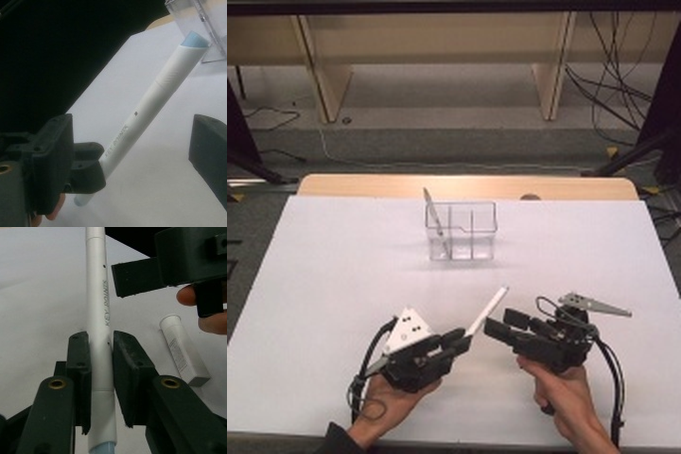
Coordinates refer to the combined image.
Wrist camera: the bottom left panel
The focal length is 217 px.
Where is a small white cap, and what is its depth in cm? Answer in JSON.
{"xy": [183, 350], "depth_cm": 22.8}
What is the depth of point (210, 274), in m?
0.094
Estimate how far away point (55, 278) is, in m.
0.324
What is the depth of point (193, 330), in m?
0.295
